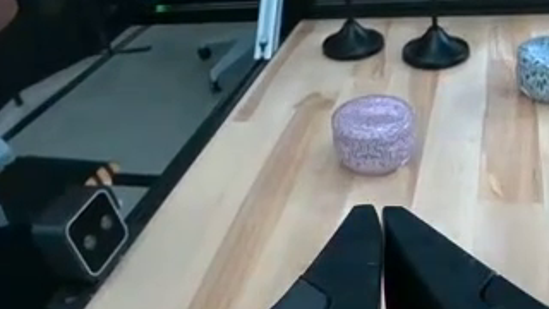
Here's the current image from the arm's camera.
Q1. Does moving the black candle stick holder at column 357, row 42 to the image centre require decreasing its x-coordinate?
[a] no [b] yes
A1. b

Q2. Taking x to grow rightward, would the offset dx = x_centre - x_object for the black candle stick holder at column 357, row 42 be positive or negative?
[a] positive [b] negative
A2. b

